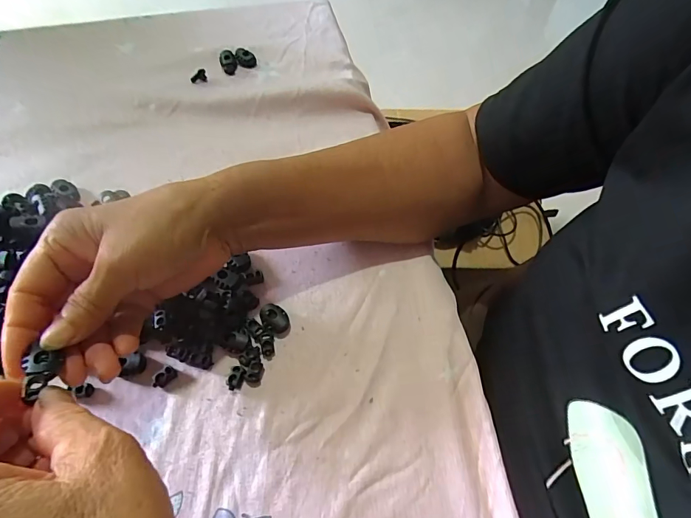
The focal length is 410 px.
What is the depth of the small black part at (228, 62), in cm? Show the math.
Opposite edges: (224, 49), (233, 75)
Actual span ≈ 2.8 cm
Span in the image = √((233 - 224)² + (75 - 49)²) = 28 px
Depth = focal length × actual span / span in the image = 410 × 2.8 / 28 = 41.0 cm
